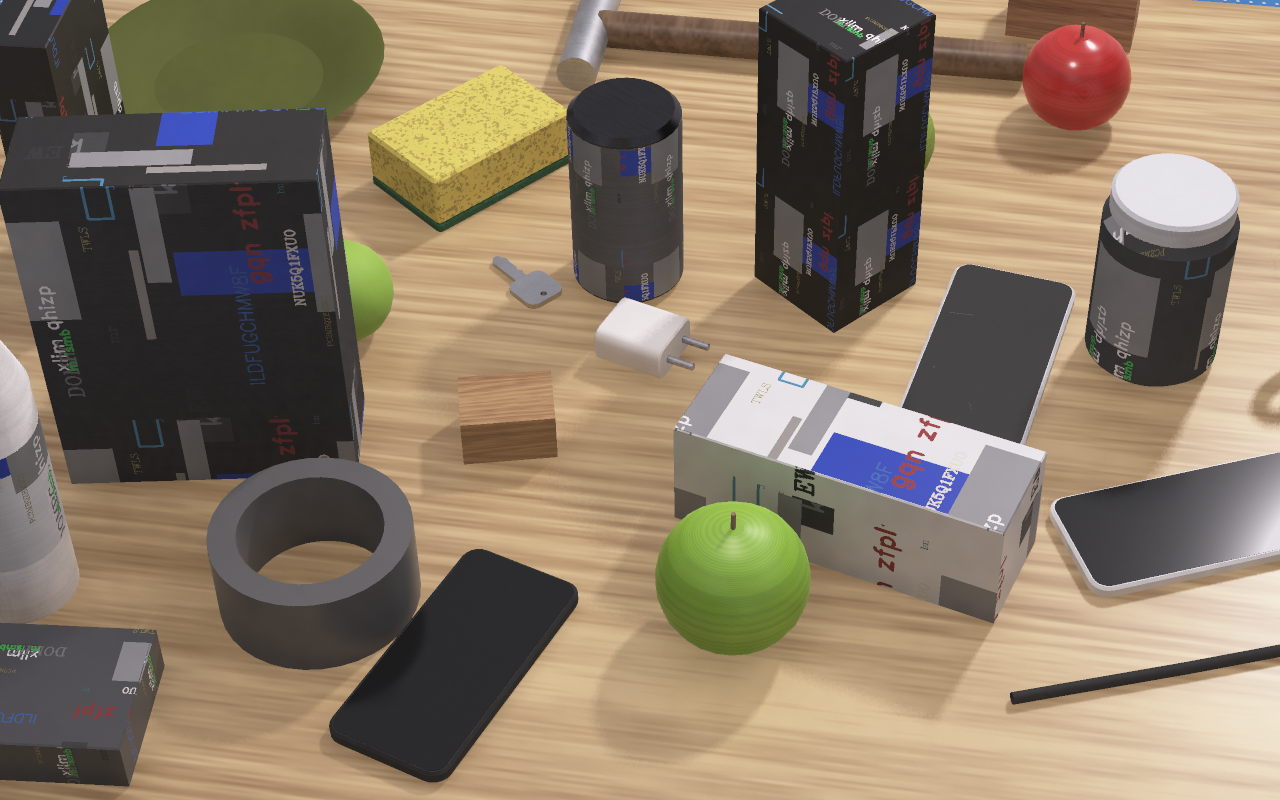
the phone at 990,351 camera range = 137 cm
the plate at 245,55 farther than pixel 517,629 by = 39 cm
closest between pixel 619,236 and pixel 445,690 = Pixel 445,690
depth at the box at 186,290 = 123 cm
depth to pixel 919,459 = 123 cm
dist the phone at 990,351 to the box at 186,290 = 46 cm
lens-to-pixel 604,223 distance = 138 cm
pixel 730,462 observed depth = 124 cm
